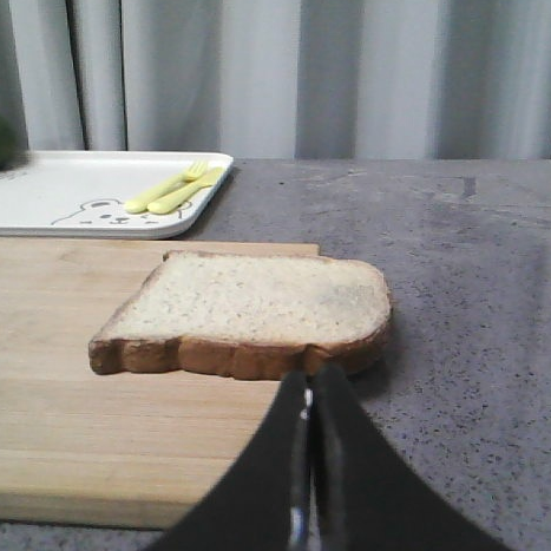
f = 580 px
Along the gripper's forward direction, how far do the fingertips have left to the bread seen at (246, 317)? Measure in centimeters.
Approximately 16 cm
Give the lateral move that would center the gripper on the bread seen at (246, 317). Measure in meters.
0.03 m left
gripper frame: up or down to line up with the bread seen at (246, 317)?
Down
